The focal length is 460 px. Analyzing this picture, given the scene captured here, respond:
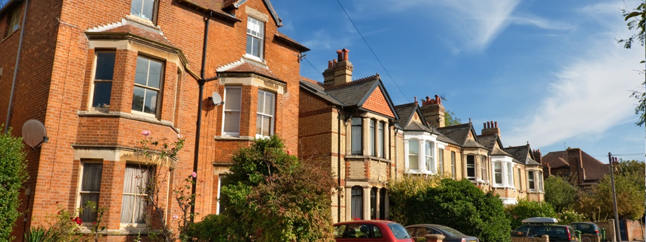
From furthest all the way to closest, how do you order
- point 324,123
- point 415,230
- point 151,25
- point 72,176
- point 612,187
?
1. point 612,187
2. point 324,123
3. point 415,230
4. point 151,25
5. point 72,176

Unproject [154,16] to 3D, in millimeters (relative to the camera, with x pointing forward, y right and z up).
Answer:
(15086, -5593, 3468)

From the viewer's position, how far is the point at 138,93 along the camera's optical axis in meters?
13.2

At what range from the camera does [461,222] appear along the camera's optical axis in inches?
800

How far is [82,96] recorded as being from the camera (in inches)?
499

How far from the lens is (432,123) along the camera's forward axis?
36.5 meters

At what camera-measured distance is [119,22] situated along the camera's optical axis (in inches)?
550

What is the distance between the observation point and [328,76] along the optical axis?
27.1 m

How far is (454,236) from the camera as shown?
53.8 feet

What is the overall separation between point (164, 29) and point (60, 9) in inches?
124

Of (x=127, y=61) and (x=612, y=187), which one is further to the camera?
(x=612, y=187)

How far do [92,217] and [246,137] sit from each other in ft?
18.4

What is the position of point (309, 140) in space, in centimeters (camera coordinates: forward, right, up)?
(2153, -65, -91)

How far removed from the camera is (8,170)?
10320 millimetres

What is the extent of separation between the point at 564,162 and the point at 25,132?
62946mm

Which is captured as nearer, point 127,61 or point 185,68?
point 127,61

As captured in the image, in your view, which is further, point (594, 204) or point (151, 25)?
point (594, 204)

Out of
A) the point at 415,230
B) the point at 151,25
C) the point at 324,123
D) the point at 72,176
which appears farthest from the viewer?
the point at 324,123

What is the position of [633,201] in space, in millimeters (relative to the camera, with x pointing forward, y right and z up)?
(38250, 26128, -6746)

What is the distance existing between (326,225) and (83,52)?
27.7ft

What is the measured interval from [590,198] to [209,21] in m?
37.9

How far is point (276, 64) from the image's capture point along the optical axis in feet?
61.5

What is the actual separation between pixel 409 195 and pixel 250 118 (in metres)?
9.83
